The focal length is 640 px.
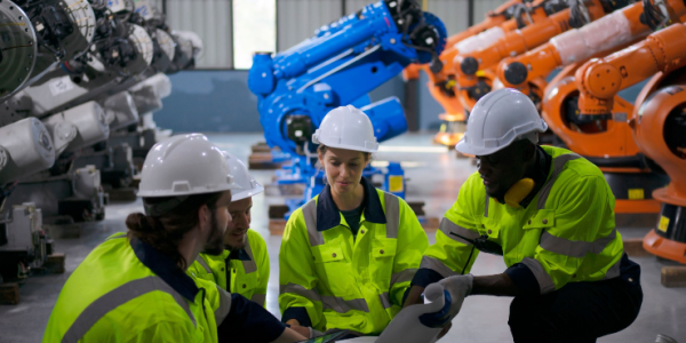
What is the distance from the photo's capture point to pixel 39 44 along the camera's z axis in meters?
4.10

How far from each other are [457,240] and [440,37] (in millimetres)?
3991

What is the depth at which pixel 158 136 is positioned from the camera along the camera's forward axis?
11977 mm

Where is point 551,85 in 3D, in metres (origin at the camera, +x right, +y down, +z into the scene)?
(2.06, -0.85, 6.27)

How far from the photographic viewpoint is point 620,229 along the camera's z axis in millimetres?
5629

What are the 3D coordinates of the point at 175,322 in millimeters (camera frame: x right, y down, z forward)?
(-373, 337, 1416)

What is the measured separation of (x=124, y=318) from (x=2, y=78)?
2.57 metres

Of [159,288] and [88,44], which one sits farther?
[88,44]

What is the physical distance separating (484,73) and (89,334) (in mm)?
8801

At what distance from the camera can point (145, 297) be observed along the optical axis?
141 centimetres

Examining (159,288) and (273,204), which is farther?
(273,204)

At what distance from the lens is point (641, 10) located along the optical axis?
5.90m

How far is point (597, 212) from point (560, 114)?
4021 millimetres

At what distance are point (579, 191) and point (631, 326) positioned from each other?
161cm

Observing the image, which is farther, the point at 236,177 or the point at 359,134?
the point at 359,134

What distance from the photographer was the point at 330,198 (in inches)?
102

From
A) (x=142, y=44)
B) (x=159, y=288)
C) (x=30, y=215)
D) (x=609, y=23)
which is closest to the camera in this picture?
(x=159, y=288)

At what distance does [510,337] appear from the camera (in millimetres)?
3340

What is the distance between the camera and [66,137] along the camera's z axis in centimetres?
550

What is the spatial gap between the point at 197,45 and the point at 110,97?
3932 millimetres

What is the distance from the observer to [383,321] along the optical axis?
250 centimetres

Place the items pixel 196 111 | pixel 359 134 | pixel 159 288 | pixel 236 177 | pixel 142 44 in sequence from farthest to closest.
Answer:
pixel 196 111
pixel 142 44
pixel 359 134
pixel 236 177
pixel 159 288

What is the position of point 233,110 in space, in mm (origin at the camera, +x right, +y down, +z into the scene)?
(-2750, -1541, 16016)
